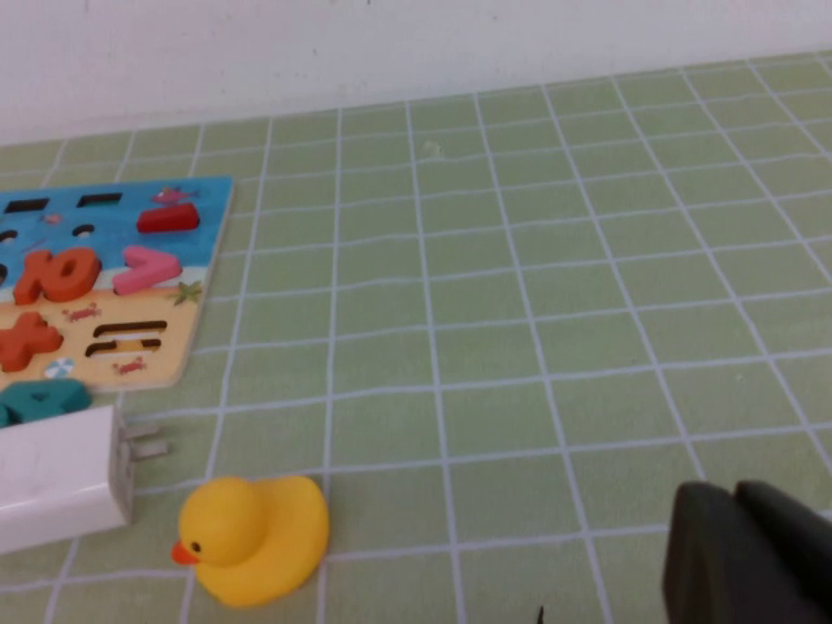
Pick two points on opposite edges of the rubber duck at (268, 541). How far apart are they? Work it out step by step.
True size ≈ 4.6 cm
Endpoints: (177, 543), (326, 540)
Size in pixels = √((326 − 177)² + (543 − 540)²) = 149 px
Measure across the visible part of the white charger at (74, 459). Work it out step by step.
True size ≈ 4.4 cm
Endpoints: (65, 414), (91, 532)
Size in pixels = √((91 − 65)² + (532 − 414)²) = 121 px
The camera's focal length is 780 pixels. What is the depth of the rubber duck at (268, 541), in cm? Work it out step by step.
Depth = focal length × true size / size in pixels = 780 × 4.6 / 149 = 24.1 cm
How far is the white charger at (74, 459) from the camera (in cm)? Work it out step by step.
Depth = focal length × true size / size in pixels = 780 × 4.4 / 121 = 28.4 cm
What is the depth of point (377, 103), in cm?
48.2
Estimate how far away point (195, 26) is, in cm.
44.5
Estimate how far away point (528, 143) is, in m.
0.437
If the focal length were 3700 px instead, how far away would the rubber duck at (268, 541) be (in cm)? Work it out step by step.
Depth = focal length × true size / size in pixels = 3700 × 4.6 / 149 = 114.2 cm
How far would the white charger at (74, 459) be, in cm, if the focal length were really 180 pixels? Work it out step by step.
Depth = focal length × true size / size in pixels = 180 × 4.4 / 121 = 6.5 cm
